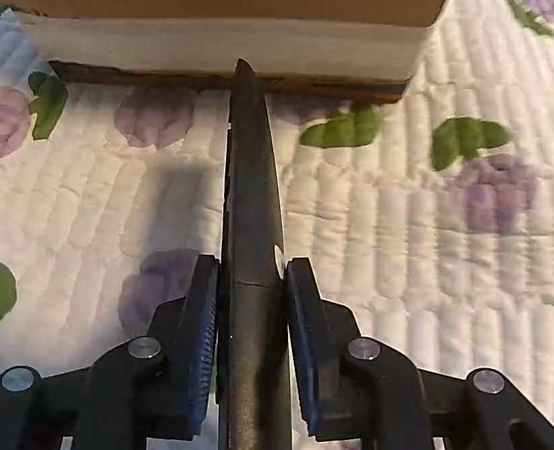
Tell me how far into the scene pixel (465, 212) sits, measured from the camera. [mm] 190 mm
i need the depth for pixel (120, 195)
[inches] 8.1 in
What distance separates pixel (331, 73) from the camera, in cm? 21.1 cm
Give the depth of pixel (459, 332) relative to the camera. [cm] 17.1 cm
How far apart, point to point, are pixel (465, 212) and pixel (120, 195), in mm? 175 mm
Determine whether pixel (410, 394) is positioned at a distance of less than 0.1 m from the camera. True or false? true
